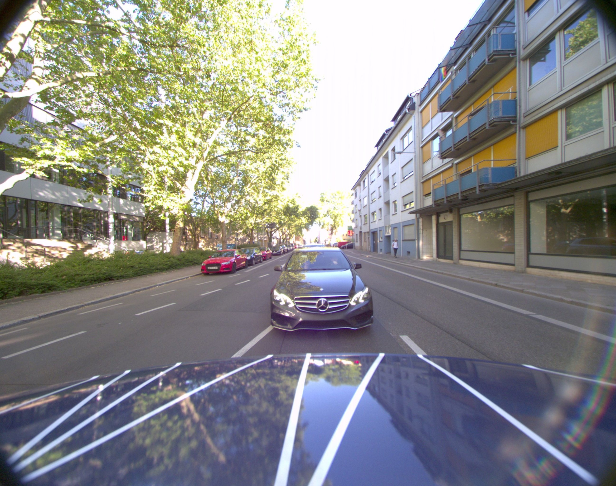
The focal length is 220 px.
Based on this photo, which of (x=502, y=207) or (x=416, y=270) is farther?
(x=416, y=270)

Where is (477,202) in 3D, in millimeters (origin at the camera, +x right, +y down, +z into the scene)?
(8826, -2110, 11195)

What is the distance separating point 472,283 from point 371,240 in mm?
23691

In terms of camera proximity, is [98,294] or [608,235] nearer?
[98,294]

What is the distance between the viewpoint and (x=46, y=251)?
13210 mm

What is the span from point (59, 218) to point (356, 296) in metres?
28.1

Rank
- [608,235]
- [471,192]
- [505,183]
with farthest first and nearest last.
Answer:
[608,235] > [471,192] > [505,183]

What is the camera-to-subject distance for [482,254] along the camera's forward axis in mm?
11071

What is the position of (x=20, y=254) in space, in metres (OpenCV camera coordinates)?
(-15.55, 0.65, 11.84)

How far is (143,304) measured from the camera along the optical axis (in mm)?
6826

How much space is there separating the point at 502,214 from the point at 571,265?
21.2 feet

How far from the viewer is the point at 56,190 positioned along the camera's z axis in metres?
18.6

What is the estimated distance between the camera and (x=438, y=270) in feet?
39.2

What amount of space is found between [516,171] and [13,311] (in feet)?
58.3

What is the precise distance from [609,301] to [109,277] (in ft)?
54.3

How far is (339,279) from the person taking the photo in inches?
171

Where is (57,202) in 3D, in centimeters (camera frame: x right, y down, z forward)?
(-2118, -341, 1851)

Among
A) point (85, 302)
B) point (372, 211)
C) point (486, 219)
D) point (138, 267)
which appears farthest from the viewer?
point (372, 211)

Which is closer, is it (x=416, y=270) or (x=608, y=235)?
(x=416, y=270)

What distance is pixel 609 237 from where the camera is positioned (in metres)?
14.5

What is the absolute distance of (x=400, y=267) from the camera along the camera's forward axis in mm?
14514

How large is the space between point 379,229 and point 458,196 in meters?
17.5

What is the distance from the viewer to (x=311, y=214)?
47832 millimetres
